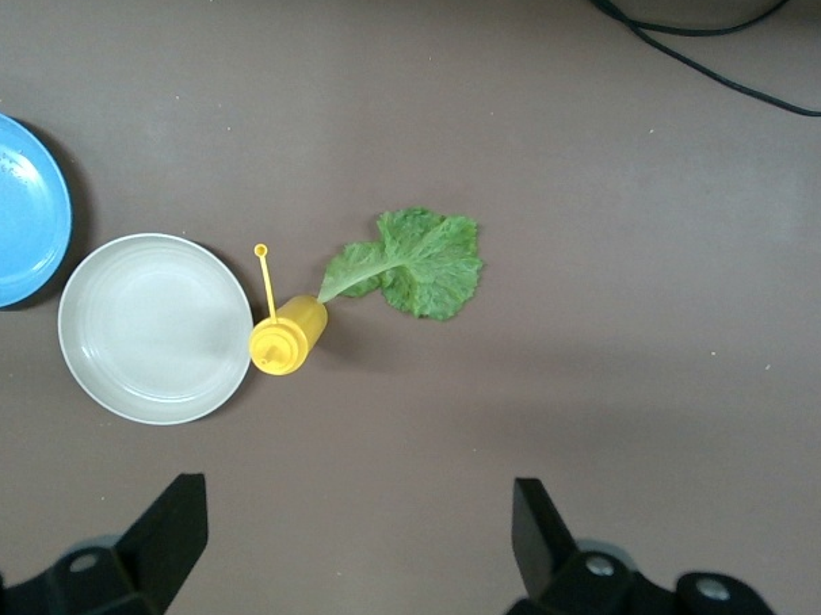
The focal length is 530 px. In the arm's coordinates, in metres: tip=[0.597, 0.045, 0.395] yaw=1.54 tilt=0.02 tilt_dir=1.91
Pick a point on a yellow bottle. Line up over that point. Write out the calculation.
Yellow bottle: at (282, 340)
Where the gripper would land: (379, 314)
Gap right in the picture ≈ -0.074 m
Gap up in the picture ≈ 0.002 m
Picture right, in the arm's axes = (cos(yaw), sin(yaw)) = (cos(1.54), sin(1.54)) = (0.031, 1.000)
Picture up, in the arm's axes = (-sin(yaw), cos(yaw)) = (-1.000, 0.031)
Move = gap right × picture right + gap up × picture up = -0.074 × (0.031, 1.000) + 0.002 × (-1.000, 0.031) = (-0.004, -0.074) m
New position = tip + move = (0.597, 0.045) + (-0.004, -0.074) = (0.593, -0.029) m
Distance to move = √((-0.004)² + (-0.074)²) = 0.074 m
Lined up to begin with (within 0.02 m)? 0.074 ≥ 0.02, so no
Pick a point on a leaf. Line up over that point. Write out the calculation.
Leaf: at (424, 263)
Where the gripper would land: (379, 314)
Gap right in the picture ≈ 0.046 m
Gap up in the picture ≈ 0.054 m
Picture right, in the arm's axes = (cos(yaw), sin(yaw)) = (cos(1.54), sin(1.54)) = (0.031, 1.000)
Picture up, in the arm's axes = (-sin(yaw), cos(yaw)) = (-1.000, 0.031)
Move = gap right × picture right + gap up × picture up = 0.046 × (0.031, 1.000) + 0.054 × (-1.000, 0.031) = (-0.053, 0.048) m
New position = tip + move = (0.597, 0.045) + (-0.053, 0.048) = (0.544, 0.093) m
Distance to move = √((-0.053)² + 0.048²) = 0.072 m
Lined up to begin with (within 0.02 m)? 0.072 ≥ 0.02, so no
